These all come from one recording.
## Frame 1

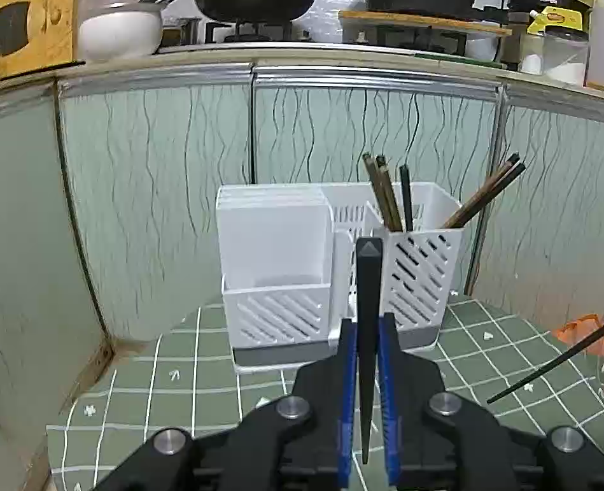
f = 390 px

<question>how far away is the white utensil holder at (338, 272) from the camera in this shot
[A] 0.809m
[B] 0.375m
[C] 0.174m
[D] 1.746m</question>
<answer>B</answer>
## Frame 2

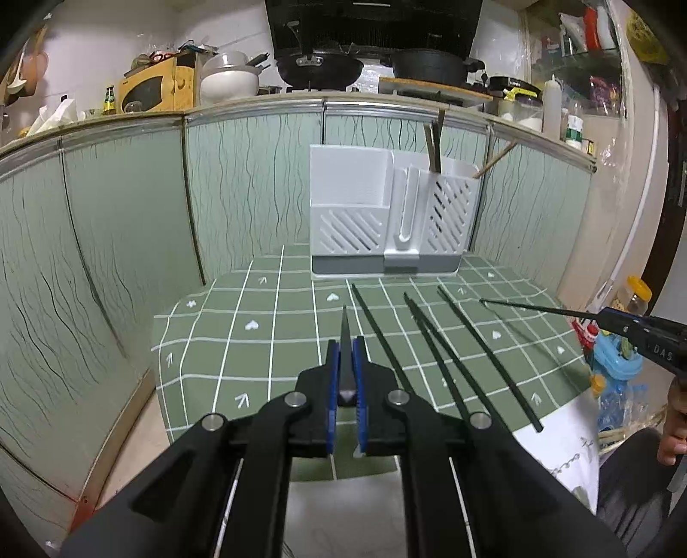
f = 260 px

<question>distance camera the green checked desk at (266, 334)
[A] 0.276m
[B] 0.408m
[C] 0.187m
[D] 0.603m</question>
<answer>A</answer>
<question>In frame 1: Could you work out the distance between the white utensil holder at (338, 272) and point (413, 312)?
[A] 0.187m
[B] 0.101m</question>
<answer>B</answer>
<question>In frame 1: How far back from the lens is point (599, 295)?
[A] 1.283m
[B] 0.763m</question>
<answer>B</answer>
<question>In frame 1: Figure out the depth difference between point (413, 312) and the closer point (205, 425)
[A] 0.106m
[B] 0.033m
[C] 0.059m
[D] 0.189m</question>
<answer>C</answer>
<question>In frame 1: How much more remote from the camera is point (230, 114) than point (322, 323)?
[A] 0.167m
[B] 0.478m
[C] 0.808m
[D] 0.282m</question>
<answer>D</answer>
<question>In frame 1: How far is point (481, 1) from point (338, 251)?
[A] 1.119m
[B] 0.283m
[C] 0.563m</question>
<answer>A</answer>
